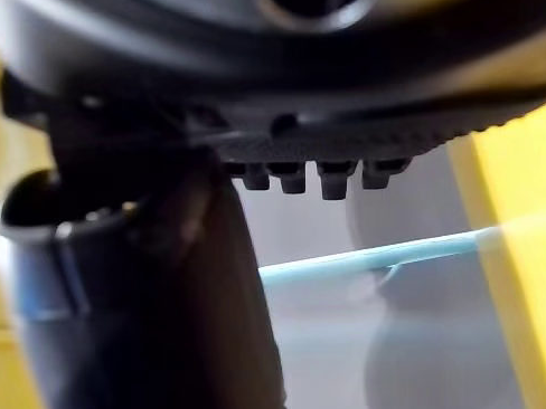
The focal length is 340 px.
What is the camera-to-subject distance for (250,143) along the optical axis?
68 mm

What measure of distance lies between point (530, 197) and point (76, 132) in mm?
140

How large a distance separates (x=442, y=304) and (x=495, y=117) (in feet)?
0.39

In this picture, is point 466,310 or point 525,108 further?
point 466,310

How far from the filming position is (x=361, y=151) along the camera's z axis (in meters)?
0.08

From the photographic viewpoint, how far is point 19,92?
5.6cm

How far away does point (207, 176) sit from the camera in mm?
62

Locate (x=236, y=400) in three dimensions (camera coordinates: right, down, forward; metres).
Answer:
(-0.007, 0.038, 0.064)

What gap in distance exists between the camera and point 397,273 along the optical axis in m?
0.16

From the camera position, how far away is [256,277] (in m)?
0.08

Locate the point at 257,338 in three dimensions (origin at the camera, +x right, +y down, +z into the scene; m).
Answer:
(-0.003, 0.029, 0.073)

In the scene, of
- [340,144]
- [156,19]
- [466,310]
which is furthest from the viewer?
[466,310]

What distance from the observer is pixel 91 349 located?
5.3cm

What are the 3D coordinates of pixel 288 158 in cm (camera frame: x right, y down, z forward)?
(0.3, -1.1, 7.7)

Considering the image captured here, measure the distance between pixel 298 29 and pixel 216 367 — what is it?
0.06 metres

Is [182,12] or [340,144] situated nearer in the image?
[182,12]

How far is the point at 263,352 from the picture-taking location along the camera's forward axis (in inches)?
2.92

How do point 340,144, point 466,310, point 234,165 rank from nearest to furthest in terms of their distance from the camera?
point 340,144 → point 234,165 → point 466,310

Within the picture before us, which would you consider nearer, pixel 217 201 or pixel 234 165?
pixel 217 201

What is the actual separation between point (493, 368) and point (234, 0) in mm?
176

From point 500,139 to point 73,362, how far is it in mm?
148

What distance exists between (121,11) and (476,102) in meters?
0.06

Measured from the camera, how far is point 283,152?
73mm
